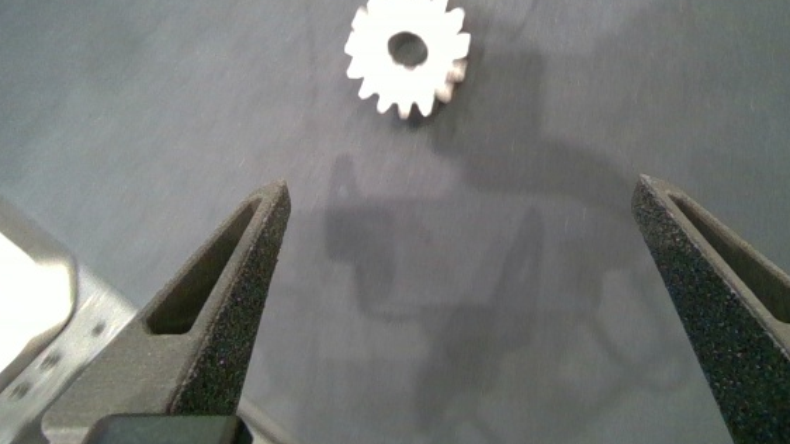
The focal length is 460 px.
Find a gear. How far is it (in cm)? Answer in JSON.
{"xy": [406, 45], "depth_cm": 16.1}
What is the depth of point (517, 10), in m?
0.168
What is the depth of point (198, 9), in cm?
18.1
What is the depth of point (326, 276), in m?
0.214
